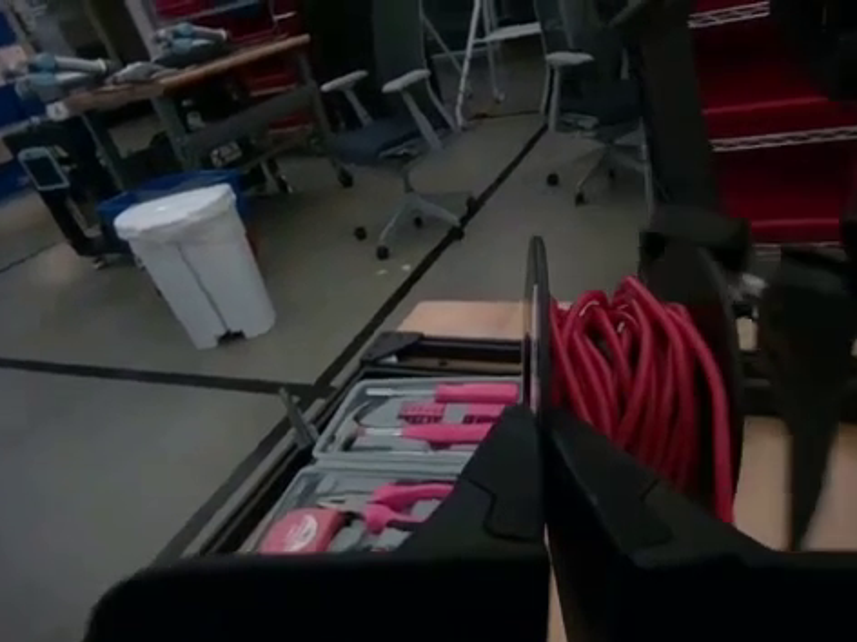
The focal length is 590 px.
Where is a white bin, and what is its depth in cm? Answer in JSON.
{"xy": [182, 229], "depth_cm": 223.5}
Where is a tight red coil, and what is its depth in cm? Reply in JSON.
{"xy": [629, 347], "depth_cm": 12.9}
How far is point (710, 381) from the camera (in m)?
0.124
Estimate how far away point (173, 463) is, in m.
1.948
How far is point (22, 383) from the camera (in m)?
2.663
